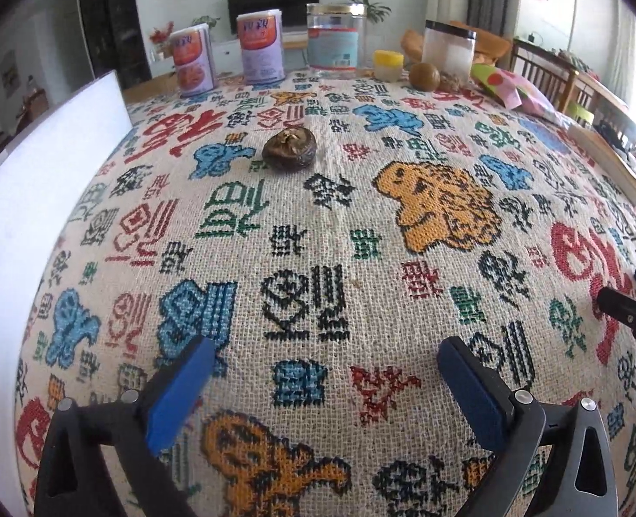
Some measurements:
[request] Give the depth of pixel (x=316, y=444) relative to the camera. Use a full sentence.
[reply] From the viewpoint of this photo, pixel (x=316, y=444) is 0.087 meters away.
[request] Tell me how much more distant pixel (x=542, y=164) is than pixel (x=128, y=277). Use a full sentence.
[reply] Pixel (x=542, y=164) sits deeper in the scene than pixel (x=128, y=277), by 0.072 meters.
[request] How far does the camera sit from pixel (x=469, y=88)? Use a full sentence.
[reply] From the lens, pixel (x=469, y=88) is about 0.362 meters away.
[request] Distance from camera: which is greater, pixel (x=143, y=177) or pixel (x=265, y=363)? Use a full sentence.
[reply] Checking pixel (x=143, y=177) against pixel (x=265, y=363), the farther from the camera turns out to be pixel (x=143, y=177).
[request] Distance of pixel (x=265, y=363) relative to pixel (x=143, y=177)? Use a full sentence.
[reply] The actual distance between pixel (x=143, y=177) and pixel (x=265, y=363) is close to 0.208 meters.
[request] I'd like the distance from the camera to pixel (x=490, y=239). Use a full sentence.
[reply] In camera coordinates, pixel (x=490, y=239) has a depth of 0.147 meters.
[request] how far is it pixel (x=490, y=239) to pixel (x=128, y=277)
Use a full sentence.
[reply] The real-world distance between pixel (x=490, y=239) and pixel (x=128, y=277) is approximately 0.228 meters.
[request] how far is pixel (x=316, y=444) from pixel (x=469, y=88) in real life
Use a full sentence.
[reply] distance from pixel (x=469, y=88) to pixel (x=316, y=444) is roughly 0.545 meters
